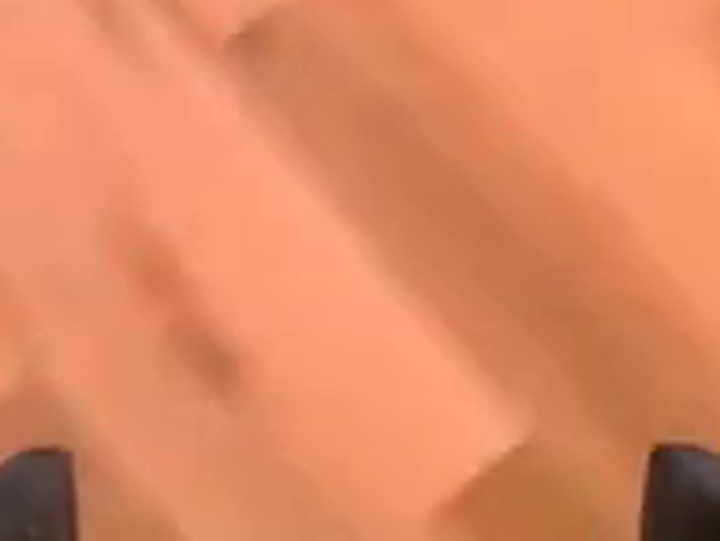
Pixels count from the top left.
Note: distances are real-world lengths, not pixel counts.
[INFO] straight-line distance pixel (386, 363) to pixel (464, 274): 0.03 metres
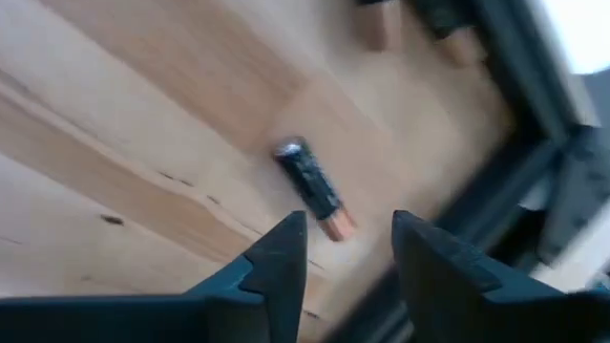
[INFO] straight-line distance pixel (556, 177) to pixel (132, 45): 0.19 metres
